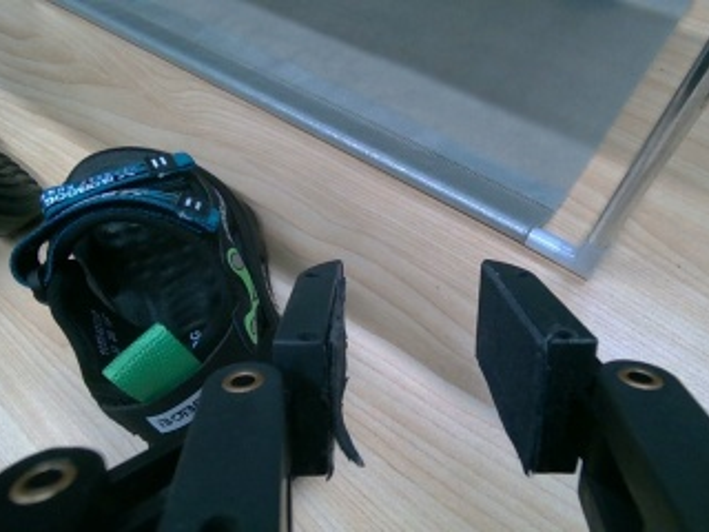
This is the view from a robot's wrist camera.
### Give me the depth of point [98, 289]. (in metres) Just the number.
0.209

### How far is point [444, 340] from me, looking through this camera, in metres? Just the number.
0.227

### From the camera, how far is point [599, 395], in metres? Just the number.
0.067

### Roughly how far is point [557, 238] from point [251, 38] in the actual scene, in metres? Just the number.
0.258

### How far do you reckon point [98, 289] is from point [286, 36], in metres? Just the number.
0.232

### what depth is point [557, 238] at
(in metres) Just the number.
0.237

